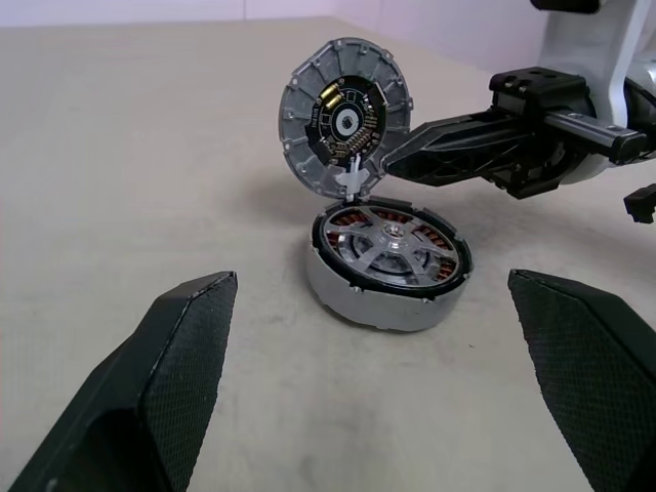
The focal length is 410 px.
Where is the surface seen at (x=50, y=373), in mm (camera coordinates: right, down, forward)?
(-112, 51, 163)

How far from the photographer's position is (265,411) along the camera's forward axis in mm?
166

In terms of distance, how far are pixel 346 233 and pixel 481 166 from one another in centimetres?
7.4

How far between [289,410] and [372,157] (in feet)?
0.45

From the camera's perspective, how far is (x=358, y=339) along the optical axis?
0.20m

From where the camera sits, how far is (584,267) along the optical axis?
0.27 metres

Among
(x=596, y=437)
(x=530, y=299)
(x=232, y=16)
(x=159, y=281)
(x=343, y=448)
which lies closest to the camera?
(x=596, y=437)

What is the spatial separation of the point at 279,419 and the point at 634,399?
0.13m

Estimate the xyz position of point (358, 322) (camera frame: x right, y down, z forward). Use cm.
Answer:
(1.5, 3.6, 19.7)

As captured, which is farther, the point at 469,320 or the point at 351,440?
the point at 469,320

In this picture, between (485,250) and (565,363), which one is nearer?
(565,363)

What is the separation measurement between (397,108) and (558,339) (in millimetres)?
166

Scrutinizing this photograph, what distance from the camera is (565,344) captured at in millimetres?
79

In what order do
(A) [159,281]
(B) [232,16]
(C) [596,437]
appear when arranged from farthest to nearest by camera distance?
(B) [232,16] → (A) [159,281] → (C) [596,437]

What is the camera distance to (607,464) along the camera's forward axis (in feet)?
0.22

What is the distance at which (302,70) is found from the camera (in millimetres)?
196

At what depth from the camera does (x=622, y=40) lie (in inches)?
6.99

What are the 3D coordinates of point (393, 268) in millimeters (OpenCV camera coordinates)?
(31, 9, 194)

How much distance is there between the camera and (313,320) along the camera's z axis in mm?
207

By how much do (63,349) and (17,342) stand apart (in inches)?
0.74

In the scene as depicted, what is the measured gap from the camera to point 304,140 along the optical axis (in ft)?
0.69

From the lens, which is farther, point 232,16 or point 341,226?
point 232,16

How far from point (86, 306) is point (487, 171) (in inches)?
8.09
